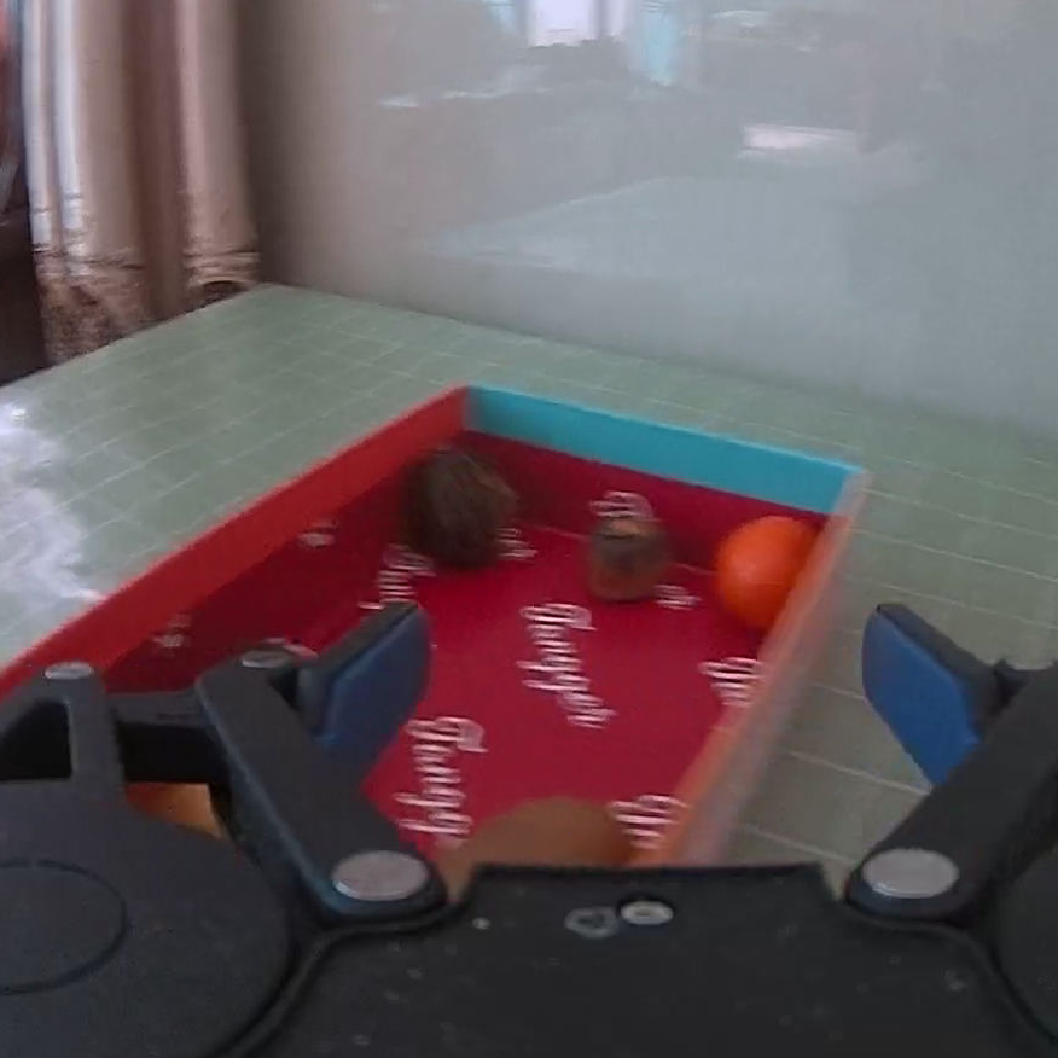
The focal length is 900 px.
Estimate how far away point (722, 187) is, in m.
0.54
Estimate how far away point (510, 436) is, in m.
0.36
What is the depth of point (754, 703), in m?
0.20
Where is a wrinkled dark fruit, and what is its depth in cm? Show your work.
Position in the image: (459, 510)
Edge pixels: (459, 446), (459, 570)
Size in the image = 570 - 446 = 124 px
Physical size ≈ 4.9 cm
Depth = focal length * physical size / size in the image = 900 * 4.9 / 124 = 35.6 cm
